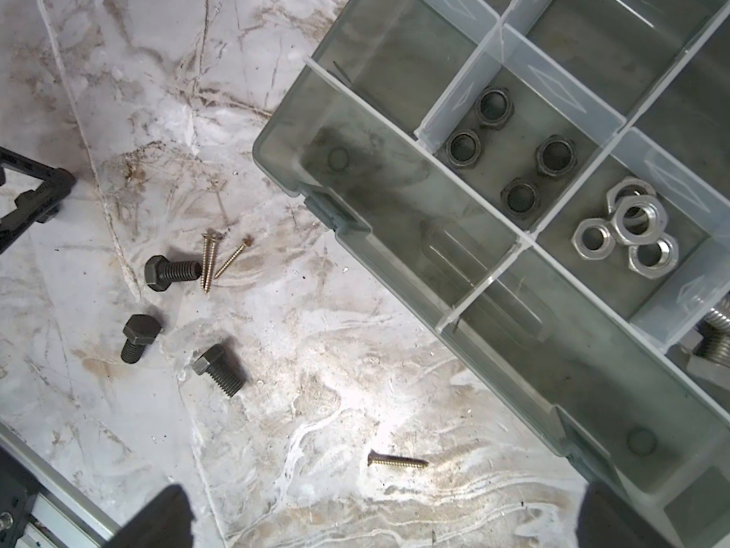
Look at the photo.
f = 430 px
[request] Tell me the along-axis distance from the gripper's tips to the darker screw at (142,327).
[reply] ~20 cm.
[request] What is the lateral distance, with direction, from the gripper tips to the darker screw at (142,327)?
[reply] Left by 18 cm.
